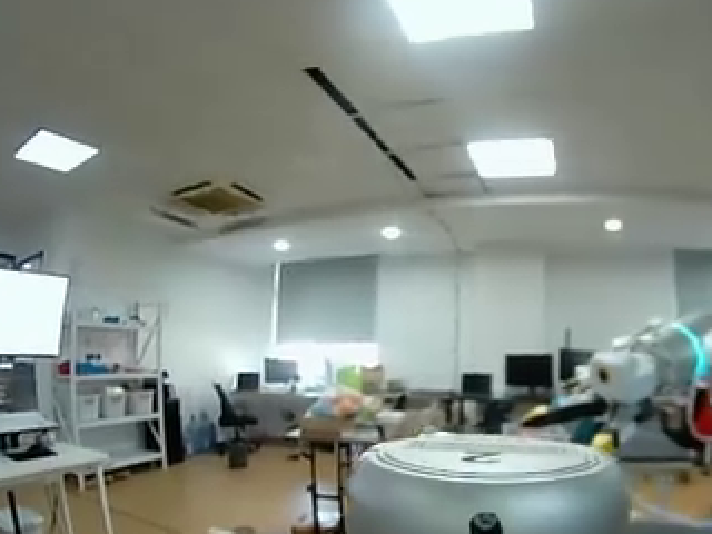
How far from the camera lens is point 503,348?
495.2 centimetres

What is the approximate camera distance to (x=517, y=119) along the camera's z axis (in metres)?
2.850

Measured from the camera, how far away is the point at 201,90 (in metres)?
2.633

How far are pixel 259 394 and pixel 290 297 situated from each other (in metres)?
1.251

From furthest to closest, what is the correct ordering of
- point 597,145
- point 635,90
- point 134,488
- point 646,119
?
point 134,488 > point 597,145 > point 646,119 > point 635,90

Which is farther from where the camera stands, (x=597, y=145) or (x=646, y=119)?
(x=597, y=145)

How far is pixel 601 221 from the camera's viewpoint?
4184 mm

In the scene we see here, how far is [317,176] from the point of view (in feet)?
13.214

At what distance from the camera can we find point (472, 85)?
2.566m

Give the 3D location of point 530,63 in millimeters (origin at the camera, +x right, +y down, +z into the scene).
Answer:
(840, -1139, 2264)

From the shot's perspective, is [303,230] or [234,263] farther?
[234,263]

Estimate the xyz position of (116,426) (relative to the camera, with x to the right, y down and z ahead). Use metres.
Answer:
(-2.615, 1.439, 4.325)

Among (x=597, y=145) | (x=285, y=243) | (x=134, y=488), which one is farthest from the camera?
(x=285, y=243)

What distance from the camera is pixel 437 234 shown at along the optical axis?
5.129 meters

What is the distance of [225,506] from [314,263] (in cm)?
326.2

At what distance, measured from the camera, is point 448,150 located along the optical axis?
135.04 inches

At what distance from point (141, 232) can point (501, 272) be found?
4.133m

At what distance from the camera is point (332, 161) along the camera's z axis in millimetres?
3714

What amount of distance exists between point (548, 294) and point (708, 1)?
12.788 feet

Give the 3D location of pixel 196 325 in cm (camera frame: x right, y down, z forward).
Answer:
(-195.1, 61.1, 548.6)

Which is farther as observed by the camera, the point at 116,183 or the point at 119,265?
the point at 119,265

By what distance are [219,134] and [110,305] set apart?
2464 millimetres

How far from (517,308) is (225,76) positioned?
3.898 m
